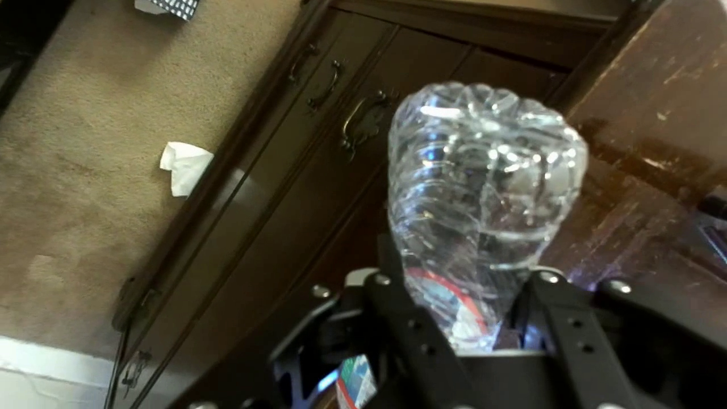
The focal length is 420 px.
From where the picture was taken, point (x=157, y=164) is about 93.4 cm away.
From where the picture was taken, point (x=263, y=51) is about 91.0 cm away.
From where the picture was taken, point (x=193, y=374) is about 50.1 cm away.
